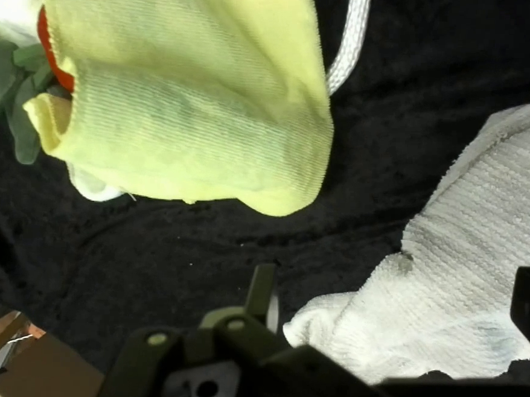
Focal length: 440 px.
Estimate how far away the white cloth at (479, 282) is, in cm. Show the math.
Real size: about 13.3 cm
Opposite edges: (447, 170), (506, 371)
Apparent size = sqrt((506 - 447)^2 + (371 - 170)^2) = 209 px
Distance = focal length * real size / apparent size = 440 * 13.3 / 209 = 28.0 cm
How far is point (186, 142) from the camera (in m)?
0.223
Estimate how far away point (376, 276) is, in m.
0.291
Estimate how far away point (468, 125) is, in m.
0.292
